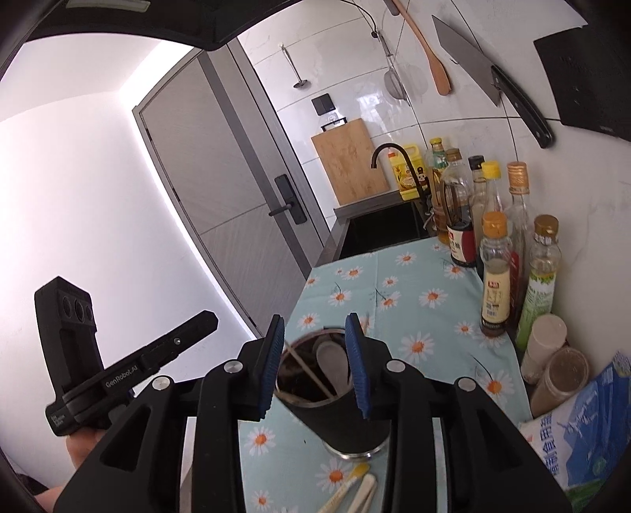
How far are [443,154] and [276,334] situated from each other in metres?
0.690

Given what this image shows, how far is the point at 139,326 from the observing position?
1086 mm

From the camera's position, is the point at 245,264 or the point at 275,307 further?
the point at 275,307

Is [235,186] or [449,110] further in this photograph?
[235,186]

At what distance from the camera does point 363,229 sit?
3.634ft

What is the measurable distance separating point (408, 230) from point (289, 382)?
97.8cm

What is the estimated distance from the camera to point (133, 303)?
108.4 centimetres

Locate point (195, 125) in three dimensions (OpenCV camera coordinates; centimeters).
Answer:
(-68.7, -78.7, 112.4)

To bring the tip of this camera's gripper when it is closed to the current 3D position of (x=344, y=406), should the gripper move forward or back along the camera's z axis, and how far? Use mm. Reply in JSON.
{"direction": "forward", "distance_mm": 54}

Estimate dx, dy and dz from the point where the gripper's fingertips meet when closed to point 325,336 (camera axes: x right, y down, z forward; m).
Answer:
(0.013, 0.049, 0.140)

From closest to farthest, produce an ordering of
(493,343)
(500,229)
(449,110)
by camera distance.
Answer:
(500,229) → (493,343) → (449,110)

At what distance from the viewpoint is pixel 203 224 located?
146.2 cm

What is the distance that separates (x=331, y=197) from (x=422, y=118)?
1.935 ft

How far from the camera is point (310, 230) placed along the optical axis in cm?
131.3

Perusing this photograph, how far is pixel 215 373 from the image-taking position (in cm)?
7.0

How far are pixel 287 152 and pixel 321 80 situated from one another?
403 millimetres

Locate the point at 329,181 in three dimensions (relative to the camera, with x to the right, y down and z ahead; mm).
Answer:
(77, -390, 1140)

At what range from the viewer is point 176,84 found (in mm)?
988

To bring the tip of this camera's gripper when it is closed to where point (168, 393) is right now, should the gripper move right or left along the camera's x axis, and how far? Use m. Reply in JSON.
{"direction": "left", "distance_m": 0.048}

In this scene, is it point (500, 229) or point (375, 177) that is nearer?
point (500, 229)

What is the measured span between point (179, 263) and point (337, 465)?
5.080 ft

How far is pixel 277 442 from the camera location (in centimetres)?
30.2

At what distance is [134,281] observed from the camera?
44.15 inches

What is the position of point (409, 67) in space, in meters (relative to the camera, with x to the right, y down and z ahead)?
(0.319, -0.645, 0.566)

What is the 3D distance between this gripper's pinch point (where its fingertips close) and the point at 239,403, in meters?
0.070

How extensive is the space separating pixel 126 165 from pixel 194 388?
171.5 cm

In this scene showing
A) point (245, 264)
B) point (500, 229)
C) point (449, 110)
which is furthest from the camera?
point (245, 264)
